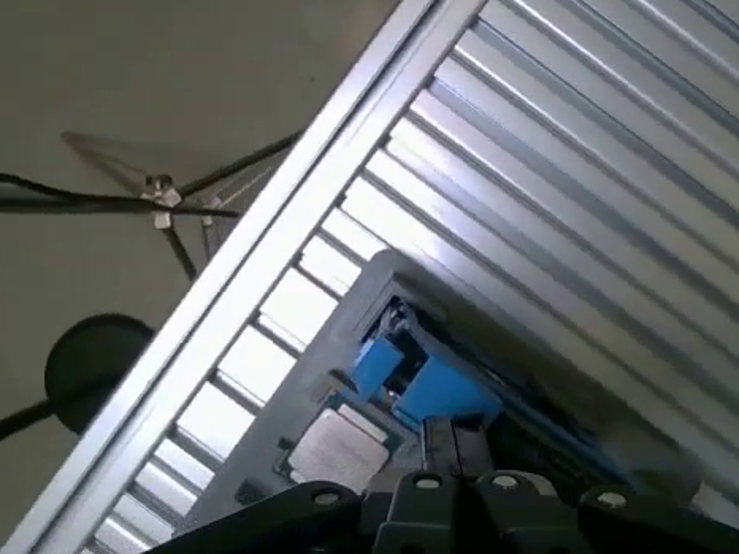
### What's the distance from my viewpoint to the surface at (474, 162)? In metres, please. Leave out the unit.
0.340

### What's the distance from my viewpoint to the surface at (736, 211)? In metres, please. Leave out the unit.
0.330

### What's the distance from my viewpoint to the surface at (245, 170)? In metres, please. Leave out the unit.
1.114

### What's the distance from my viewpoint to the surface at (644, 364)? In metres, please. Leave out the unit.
0.337

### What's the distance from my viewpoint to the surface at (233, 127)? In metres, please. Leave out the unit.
1.145

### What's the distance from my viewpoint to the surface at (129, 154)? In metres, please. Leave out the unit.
1.159

